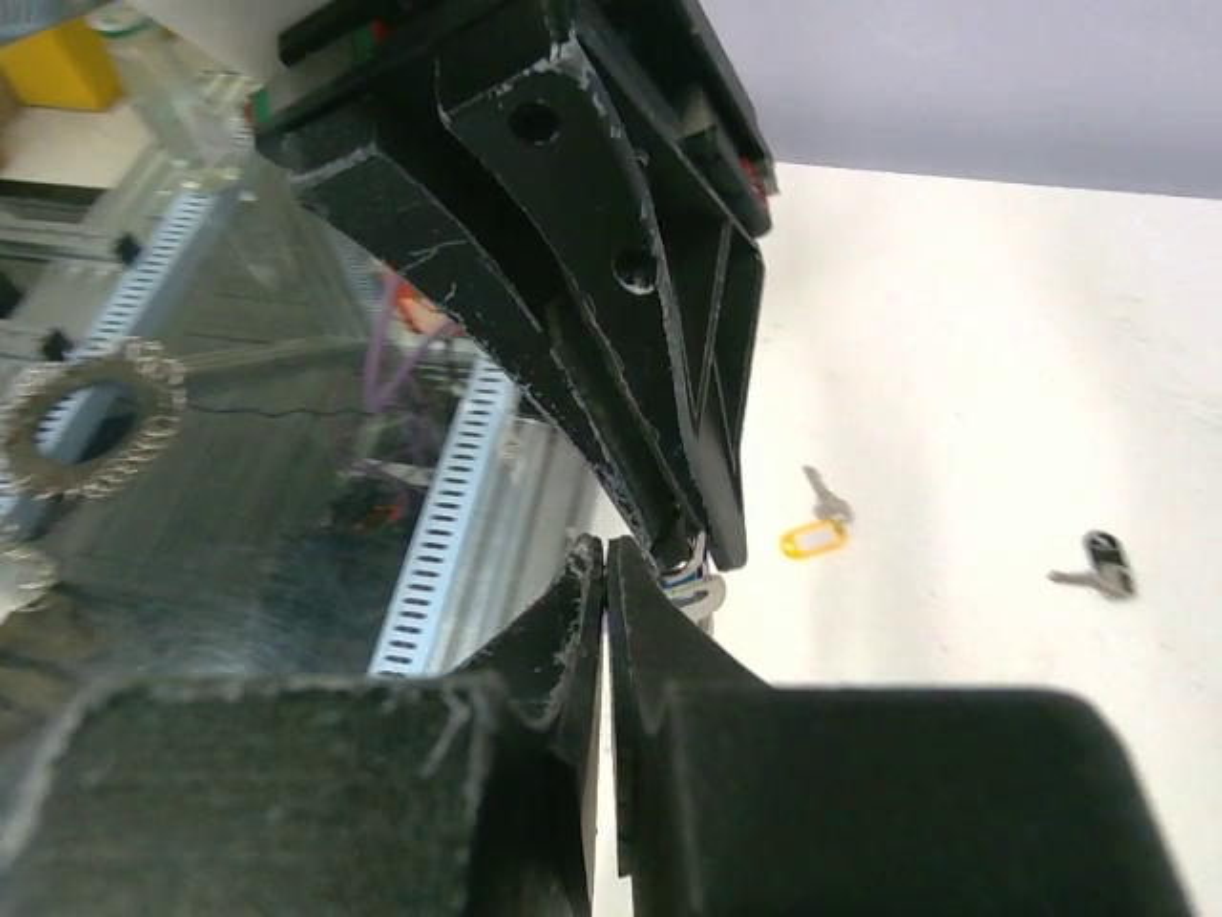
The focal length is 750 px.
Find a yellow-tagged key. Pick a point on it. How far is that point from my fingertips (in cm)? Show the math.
Where the fingertips would meet: at (606, 552), depth ≈ 14.9 cm
Yellow-tagged key: at (816, 539), depth ≈ 53.8 cm
Ahead = object depth - fingertip depth = 53.8 - 14.9 = 38.9 cm
Right of the fingertips ≈ 14.8 cm
Down from the fingertips ≈ 3.7 cm
Distance = √(ahead² + right² + down²) = √(38.9² + 14.8² + 3.7²) = 41.8 cm
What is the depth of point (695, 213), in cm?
15.7
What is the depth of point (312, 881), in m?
0.03
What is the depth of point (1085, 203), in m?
0.70
